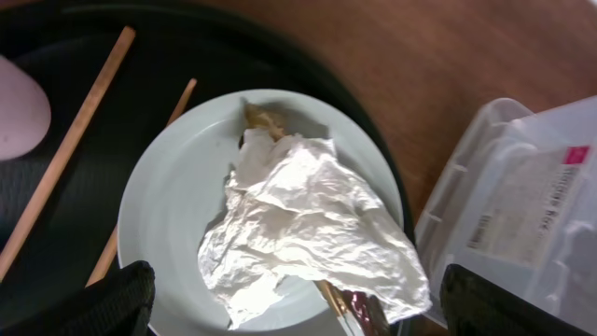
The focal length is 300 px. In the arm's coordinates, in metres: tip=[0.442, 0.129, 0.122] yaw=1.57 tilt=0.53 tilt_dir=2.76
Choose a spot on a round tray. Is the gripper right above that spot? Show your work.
Round tray: at (196, 42)
Going straight down, the gripper lands at: (263, 231)
Gap right in the picture ≈ -0.047 m
Gap up in the picture ≈ 0.130 m
Picture right, in the arm's axes = (cos(yaw), sin(yaw)) = (cos(1.57), sin(1.57)) = (0.001, 1.000)
Picture up, in the arm's axes = (-sin(yaw), cos(yaw)) = (-1.000, 0.001)
Move = gap right · picture right + gap up · picture up = -0.047 · (0.001, 1.000) + 0.130 · (-1.000, 0.001) = (-0.130, -0.047) m
Goal = tip + move = (0.442, 0.129) + (-0.130, -0.047) = (0.312, 0.082) m
Length of the move = √((-0.130)² + (-0.047)²) = 0.138 m
Lined up (within 0.02 m)? 0.138 ≥ 0.02, so no
